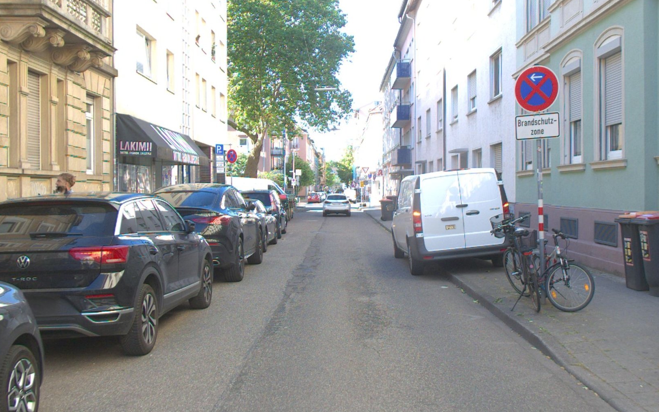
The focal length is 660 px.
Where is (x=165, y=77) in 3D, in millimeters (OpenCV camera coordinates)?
(-6164, -4631, 24841)

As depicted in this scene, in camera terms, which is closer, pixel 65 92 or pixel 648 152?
pixel 648 152

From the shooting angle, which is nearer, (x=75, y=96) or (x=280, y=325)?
(x=280, y=325)

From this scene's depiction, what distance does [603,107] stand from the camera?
1178cm

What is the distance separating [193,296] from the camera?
8.35 metres

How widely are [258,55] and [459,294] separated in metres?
44.0

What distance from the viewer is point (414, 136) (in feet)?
136

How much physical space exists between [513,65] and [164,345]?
48.1ft

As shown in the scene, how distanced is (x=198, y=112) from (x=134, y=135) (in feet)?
36.9

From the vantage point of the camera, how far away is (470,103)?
24922 mm

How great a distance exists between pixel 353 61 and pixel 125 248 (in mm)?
56656

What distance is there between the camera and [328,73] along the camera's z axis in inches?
2178

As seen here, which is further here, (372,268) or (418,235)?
(372,268)

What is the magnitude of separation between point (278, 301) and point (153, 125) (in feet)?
45.1

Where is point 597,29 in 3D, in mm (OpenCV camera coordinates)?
(4914, -3085, 11848)

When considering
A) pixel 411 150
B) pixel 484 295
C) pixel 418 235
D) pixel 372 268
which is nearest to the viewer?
pixel 484 295

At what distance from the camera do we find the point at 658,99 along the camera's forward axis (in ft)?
32.6

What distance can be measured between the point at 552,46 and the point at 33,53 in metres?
11.1

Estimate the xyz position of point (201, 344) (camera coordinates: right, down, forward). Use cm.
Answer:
(-132, 136, 685)

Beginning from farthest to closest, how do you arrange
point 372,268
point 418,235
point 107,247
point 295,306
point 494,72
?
point 494,72 > point 372,268 > point 418,235 > point 295,306 > point 107,247

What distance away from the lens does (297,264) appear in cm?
1414

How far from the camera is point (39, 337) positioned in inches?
189

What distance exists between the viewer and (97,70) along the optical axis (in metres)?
17.9
